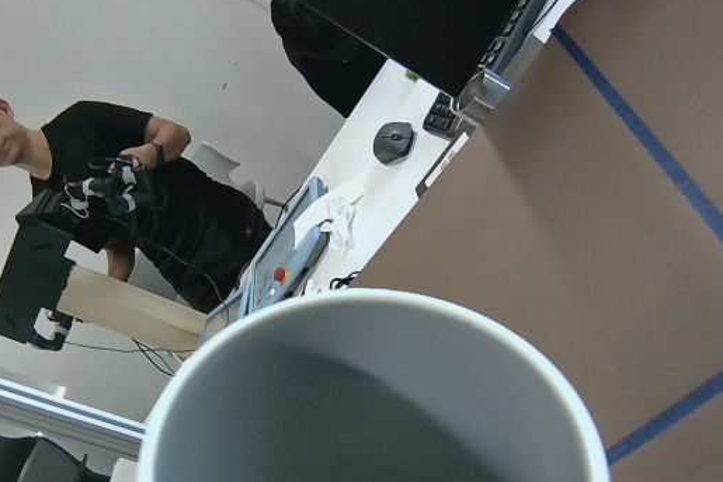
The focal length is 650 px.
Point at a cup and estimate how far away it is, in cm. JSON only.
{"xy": [350, 418], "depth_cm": 14.6}
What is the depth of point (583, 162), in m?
0.52
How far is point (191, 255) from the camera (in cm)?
194.0
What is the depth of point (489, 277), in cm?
57.1
